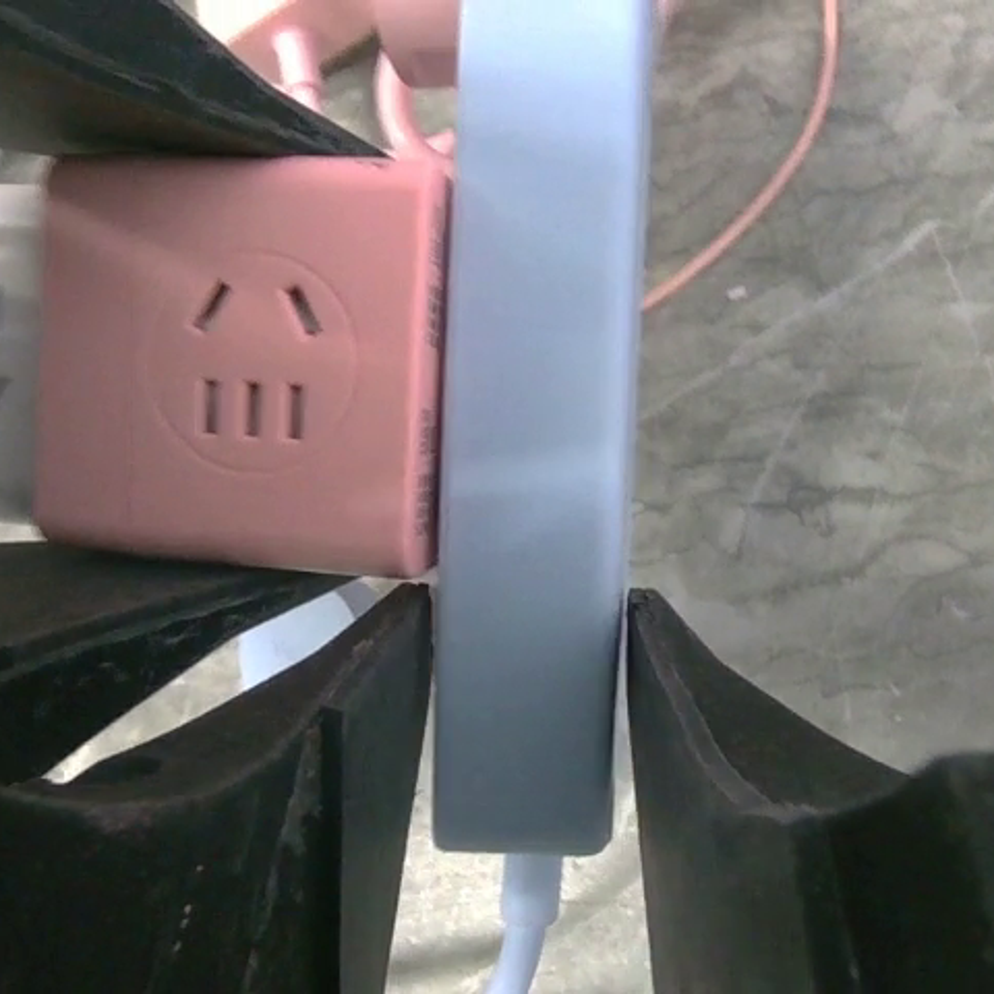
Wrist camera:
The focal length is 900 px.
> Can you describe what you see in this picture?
Black gripper fingers are around a long pale-blue bar with a cable at its end, beside a pink socket block, above a grey veined surface.
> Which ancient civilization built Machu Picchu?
The Inca
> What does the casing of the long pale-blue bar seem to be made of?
Smooth plastic
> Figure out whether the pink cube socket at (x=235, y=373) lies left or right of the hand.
left
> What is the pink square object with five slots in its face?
It is an electrical socket block.
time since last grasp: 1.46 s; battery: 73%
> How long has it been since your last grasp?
1.46 s
